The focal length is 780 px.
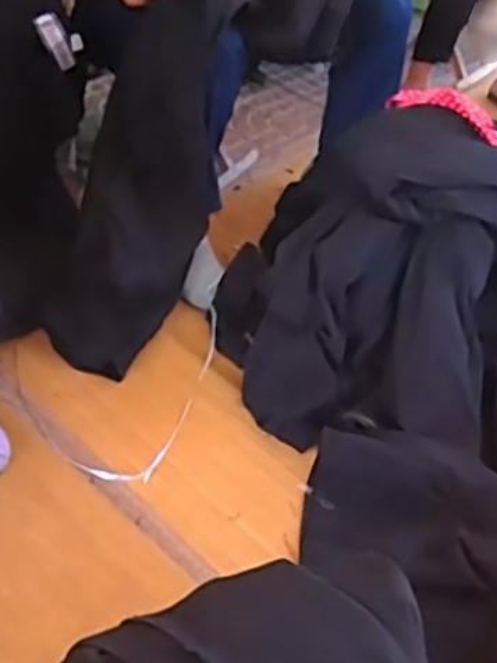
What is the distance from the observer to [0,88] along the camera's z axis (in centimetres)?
123.2

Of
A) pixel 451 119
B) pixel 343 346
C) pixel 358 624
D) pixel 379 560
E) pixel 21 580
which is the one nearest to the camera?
pixel 358 624

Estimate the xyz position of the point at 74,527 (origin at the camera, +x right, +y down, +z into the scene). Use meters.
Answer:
(-0.239, 0.269, 1.045)

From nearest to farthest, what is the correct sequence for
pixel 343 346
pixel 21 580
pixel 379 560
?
pixel 379 560
pixel 21 580
pixel 343 346

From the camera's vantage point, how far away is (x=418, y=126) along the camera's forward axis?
134.4cm

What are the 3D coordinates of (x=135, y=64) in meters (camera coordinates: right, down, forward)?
(-0.172, -0.402, 1.200)

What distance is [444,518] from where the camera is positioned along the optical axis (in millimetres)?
1095

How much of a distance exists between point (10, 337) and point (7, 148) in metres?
0.310

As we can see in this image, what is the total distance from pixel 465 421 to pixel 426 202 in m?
0.330

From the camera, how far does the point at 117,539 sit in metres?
1.038

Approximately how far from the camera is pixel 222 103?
4.087 ft

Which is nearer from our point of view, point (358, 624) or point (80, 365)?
point (358, 624)

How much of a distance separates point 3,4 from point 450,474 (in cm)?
96.0

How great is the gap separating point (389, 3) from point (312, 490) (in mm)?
905

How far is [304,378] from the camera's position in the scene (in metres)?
1.178

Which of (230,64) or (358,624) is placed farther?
(230,64)

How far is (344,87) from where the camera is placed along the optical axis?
1.565 meters

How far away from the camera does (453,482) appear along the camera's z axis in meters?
1.130

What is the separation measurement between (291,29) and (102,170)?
1.239 ft

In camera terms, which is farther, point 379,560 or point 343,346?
point 343,346

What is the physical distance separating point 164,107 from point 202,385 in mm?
430

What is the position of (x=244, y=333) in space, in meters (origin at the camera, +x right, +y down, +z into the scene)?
(-0.008, 0.004, 1.314)

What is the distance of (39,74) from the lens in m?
1.276
